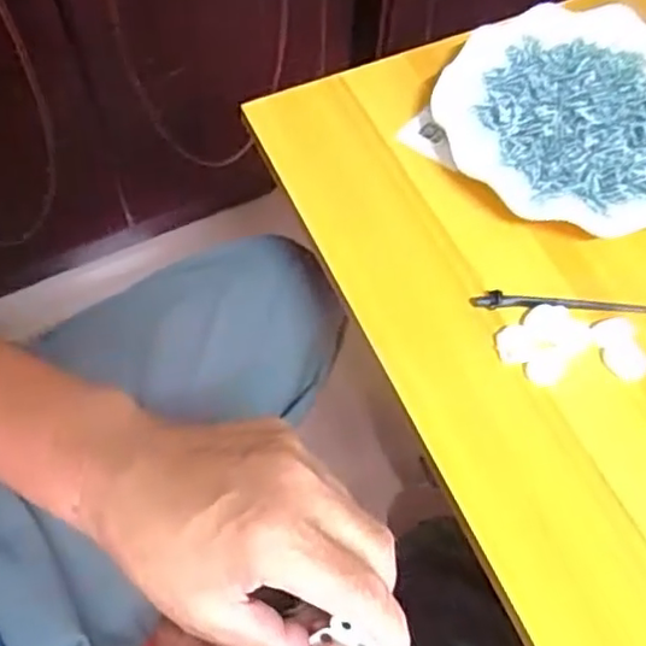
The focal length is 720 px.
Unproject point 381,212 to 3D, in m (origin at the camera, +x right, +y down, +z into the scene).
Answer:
(0.035, -0.067, 0.462)

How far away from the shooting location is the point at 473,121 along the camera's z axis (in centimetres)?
47.9

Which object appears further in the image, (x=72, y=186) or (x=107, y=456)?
(x=72, y=186)

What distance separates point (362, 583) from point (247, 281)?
0.286 m

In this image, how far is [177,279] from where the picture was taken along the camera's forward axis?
0.531 m

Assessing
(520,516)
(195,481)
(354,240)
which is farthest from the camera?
(354,240)

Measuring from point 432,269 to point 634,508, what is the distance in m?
0.170

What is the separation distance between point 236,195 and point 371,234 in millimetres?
579

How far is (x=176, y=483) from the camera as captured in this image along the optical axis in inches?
10.67

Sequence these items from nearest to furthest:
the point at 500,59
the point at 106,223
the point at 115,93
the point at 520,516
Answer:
1. the point at 520,516
2. the point at 500,59
3. the point at 115,93
4. the point at 106,223

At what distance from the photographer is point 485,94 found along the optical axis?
0.496 m

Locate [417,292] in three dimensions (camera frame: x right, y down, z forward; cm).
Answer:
(5.5, -1.7, 43.7)

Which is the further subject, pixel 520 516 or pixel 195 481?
pixel 520 516

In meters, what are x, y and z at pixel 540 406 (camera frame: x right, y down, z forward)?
(0.116, 0.046, 0.397)

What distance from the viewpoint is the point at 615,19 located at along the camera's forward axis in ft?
1.730

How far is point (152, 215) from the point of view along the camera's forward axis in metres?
1.002

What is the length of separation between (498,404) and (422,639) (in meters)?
0.211

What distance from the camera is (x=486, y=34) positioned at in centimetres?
52.6

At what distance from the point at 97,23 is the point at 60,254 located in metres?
0.316

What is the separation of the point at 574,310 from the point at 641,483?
0.104m

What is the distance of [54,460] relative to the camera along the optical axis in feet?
0.915

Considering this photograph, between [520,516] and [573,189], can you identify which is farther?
[573,189]

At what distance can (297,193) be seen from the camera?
48.1 centimetres
